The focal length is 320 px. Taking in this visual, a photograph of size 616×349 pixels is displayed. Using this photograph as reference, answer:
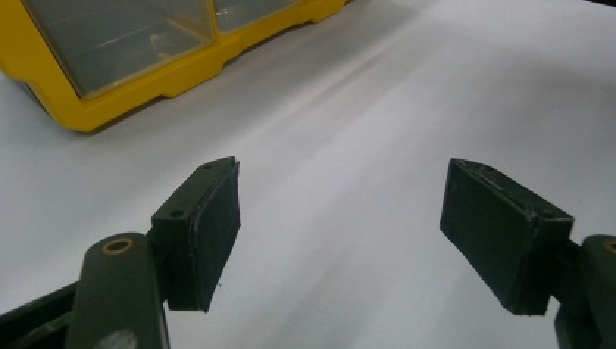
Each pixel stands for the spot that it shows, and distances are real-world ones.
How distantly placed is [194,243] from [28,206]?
17.9 centimetres

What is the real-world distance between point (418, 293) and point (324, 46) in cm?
25.7

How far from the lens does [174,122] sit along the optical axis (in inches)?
9.49

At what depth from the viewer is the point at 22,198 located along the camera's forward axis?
0.189m

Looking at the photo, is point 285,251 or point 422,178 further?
point 422,178

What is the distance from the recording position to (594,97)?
11.12 inches

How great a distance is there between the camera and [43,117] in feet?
0.781

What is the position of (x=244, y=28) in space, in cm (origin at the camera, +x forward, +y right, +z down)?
(29.2, -5.8, -13.3)

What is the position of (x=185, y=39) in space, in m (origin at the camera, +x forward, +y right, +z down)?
(0.252, -0.097, -0.107)

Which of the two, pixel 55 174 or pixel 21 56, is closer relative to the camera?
pixel 21 56

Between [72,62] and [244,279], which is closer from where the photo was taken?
[244,279]

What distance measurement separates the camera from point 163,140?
228 millimetres

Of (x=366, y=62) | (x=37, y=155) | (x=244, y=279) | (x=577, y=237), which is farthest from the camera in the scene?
(x=366, y=62)

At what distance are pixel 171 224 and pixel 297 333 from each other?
0.332 feet

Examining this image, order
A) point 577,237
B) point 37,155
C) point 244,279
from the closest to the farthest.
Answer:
point 244,279, point 577,237, point 37,155

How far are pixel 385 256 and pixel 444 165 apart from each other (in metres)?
0.088

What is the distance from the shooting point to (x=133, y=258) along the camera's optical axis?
0.065 meters

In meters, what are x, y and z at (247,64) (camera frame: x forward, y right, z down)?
(0.299, -0.056, -0.103)

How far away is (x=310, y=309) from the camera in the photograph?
0.153 metres

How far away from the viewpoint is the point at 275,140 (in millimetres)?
232

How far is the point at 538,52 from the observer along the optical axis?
33.4cm

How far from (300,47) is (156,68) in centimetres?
14.3

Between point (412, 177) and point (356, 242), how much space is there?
65mm
